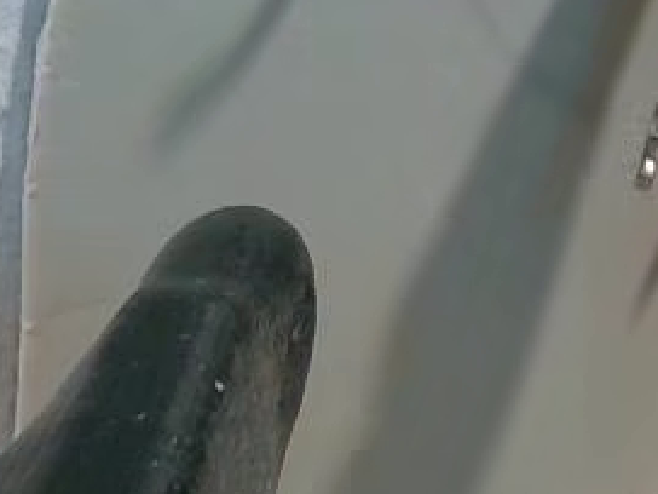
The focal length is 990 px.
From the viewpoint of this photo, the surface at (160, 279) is 89 mm away.
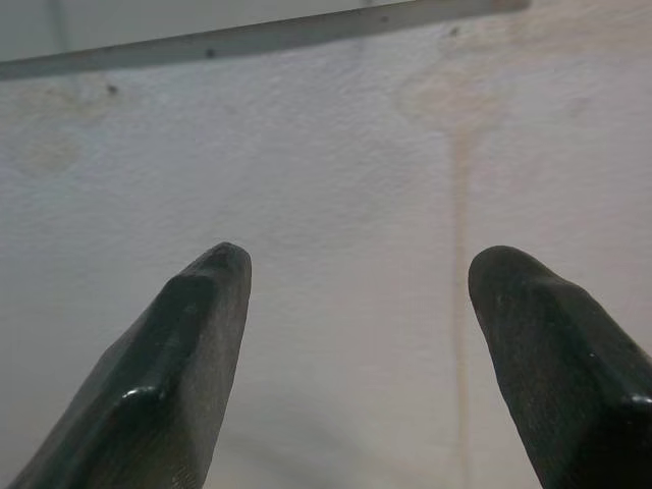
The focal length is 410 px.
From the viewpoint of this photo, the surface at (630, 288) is 261 mm away.
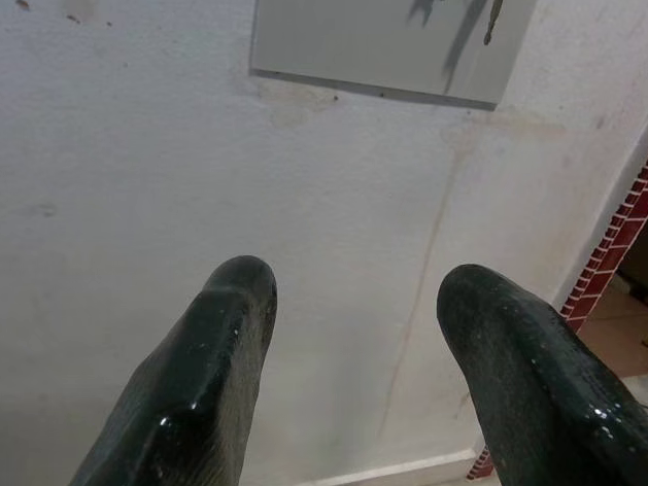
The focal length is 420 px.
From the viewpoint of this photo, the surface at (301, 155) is 464 mm away.
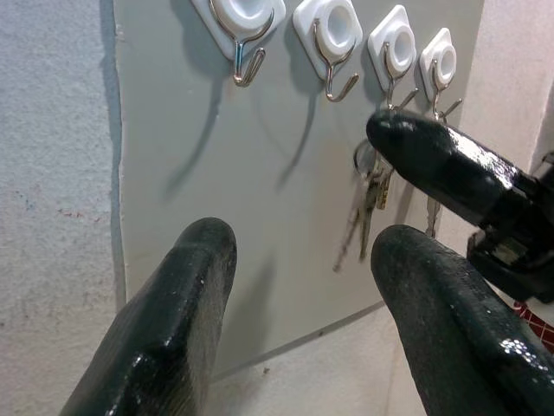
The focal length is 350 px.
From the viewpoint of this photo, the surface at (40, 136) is 124 mm away.
